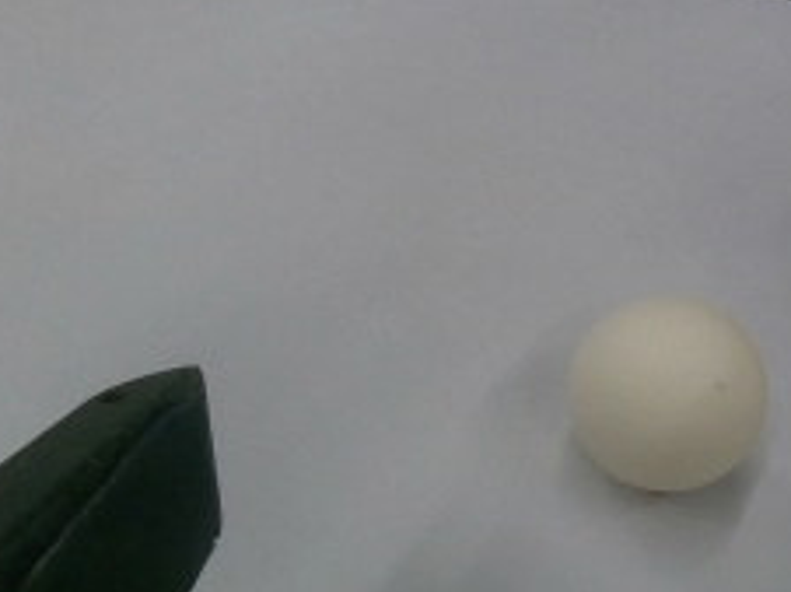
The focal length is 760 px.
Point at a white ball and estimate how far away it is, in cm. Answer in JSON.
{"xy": [666, 373], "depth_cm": 14.2}
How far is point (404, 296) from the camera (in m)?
0.200
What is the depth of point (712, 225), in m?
0.234
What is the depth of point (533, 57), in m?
0.294
